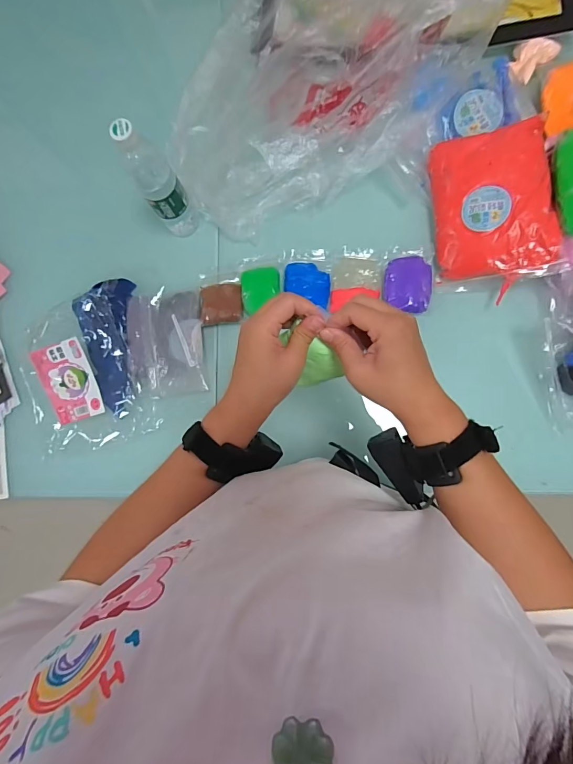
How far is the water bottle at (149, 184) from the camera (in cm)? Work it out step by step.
Edges: (122, 117), (186, 236)
Actual span ≈ 21.8 cm
Span in pixels = √((186 - 122)² + (236 - 117)²) = 135 px
Focal length ≈ 380 px
Distance from the camera = focal length × actual span / span in pixels = 380 × 21.8 / 135 = 61.4 cm
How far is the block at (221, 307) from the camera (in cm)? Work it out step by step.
Edges: (221, 283), (221, 325)
Actual span ≈ 7.4 cm
Span in pixels = 325 - 283 = 42 px
Distance from the camera = focal length × actual span / span in pixels = 380 × 7.4 / 42 = 67.0 cm
